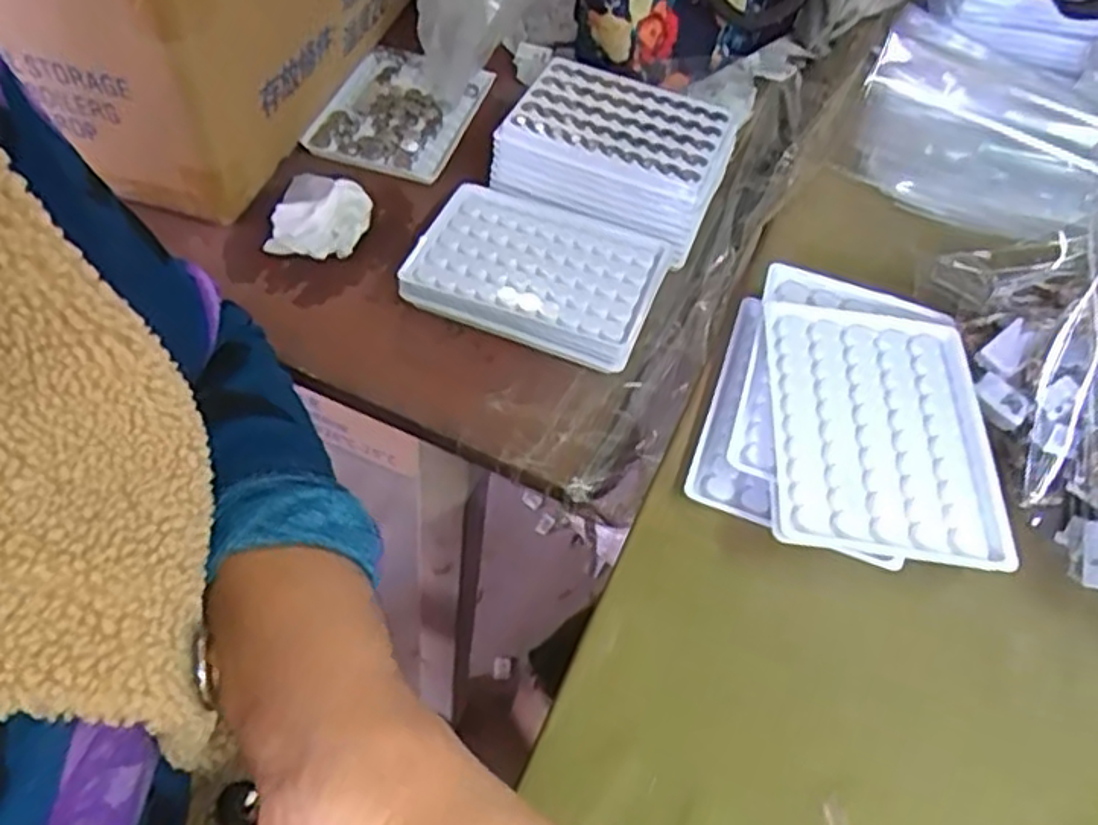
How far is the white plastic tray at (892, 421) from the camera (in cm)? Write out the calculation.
Endpoints: (890, 316), (890, 556)
True size ≈ 10.5 cm
Apparent size = 556 - 316 = 240 px
Focal length ≈ 870 px
Depth = focal length × true size / apparent size = 870 × 10.5 / 240 = 38.1 cm
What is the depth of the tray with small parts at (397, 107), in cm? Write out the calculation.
Endpoints: (299, 143), (495, 75)
True size ≈ 13.9 cm
Apparent size = √((495 - 299)² + (143 - 75)²) = 207 px
Depth = focal length × true size / apparent size = 870 × 13.9 / 207 = 58.4 cm
